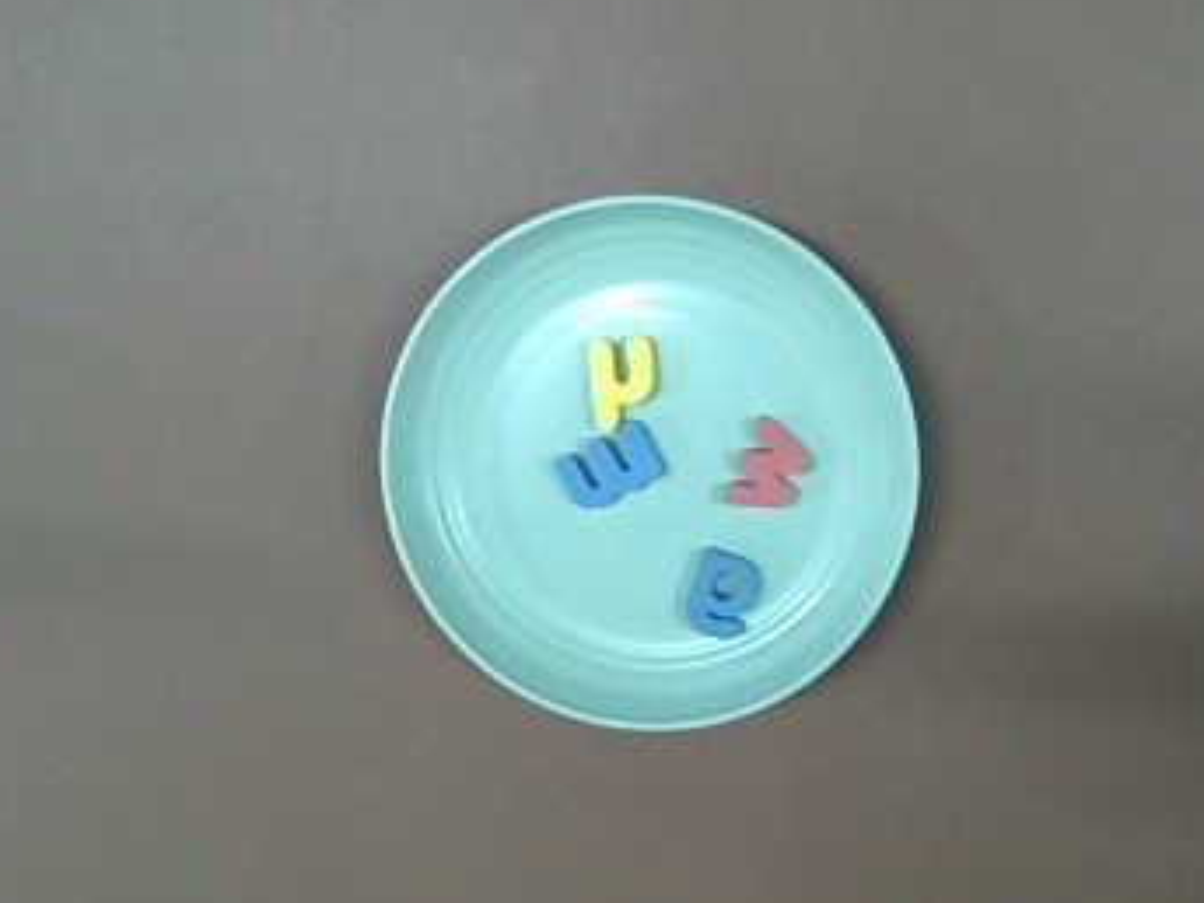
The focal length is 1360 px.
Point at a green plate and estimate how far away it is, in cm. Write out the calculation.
Pixel: (593, 607)
Endpoints: (383, 463), (918, 463)
Apparent span = 918 - 383 = 535 px
Physical span ≈ 19.9 cm
Distance = focal length * physical span / apparent span = 1360 * 19.9 / 535 = 50.6 cm
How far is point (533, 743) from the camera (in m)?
0.55
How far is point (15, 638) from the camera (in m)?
0.56
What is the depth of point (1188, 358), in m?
0.50
